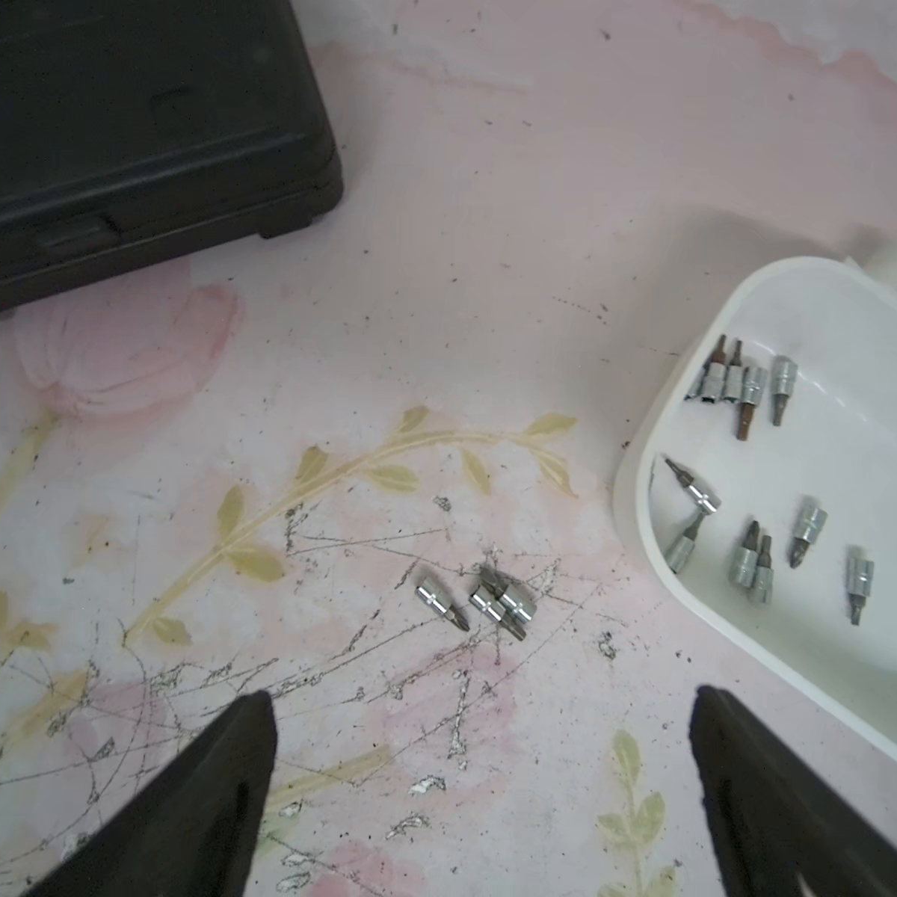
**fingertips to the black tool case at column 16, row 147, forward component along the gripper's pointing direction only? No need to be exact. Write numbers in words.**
seventeen centimetres

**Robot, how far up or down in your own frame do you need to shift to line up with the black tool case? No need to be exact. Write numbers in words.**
nine centimetres up

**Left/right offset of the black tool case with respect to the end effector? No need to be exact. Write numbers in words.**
nineteen centimetres to the left

